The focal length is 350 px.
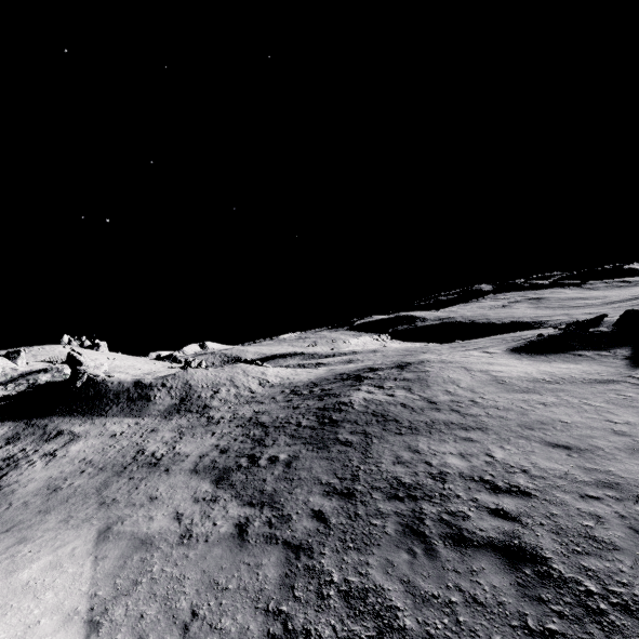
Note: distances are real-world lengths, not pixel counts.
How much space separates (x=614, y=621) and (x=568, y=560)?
1.13 meters

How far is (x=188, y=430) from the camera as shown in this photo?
66.4ft

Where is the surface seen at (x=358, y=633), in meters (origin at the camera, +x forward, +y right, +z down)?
(5.40, 0.59, 4.90)

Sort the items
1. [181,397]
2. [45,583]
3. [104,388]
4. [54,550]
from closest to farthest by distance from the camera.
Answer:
[45,583]
[54,550]
[181,397]
[104,388]

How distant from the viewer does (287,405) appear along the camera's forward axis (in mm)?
21008

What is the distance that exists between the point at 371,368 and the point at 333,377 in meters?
3.03

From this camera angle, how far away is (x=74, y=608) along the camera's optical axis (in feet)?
21.9

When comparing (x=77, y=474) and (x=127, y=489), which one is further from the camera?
(x=77, y=474)

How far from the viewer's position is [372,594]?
6054mm

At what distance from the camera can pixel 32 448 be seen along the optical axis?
21.8m

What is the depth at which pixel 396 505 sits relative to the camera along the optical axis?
27.6ft

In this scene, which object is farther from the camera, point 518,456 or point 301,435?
point 301,435

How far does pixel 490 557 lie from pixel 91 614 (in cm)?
764

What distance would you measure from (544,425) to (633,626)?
7.63 m

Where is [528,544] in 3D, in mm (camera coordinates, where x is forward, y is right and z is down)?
(6567, 3869, 4219)

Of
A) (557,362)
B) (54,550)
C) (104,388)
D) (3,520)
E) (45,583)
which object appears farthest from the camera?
(104,388)

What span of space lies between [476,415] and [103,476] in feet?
51.5

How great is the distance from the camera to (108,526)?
31.4ft

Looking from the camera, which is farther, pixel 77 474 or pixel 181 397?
pixel 181 397

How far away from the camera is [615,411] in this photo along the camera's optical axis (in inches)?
487

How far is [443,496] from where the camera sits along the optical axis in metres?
8.47

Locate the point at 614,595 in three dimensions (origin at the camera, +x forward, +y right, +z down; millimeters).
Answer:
(5338, 4419, 4166)

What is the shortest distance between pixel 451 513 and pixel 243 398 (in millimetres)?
21640
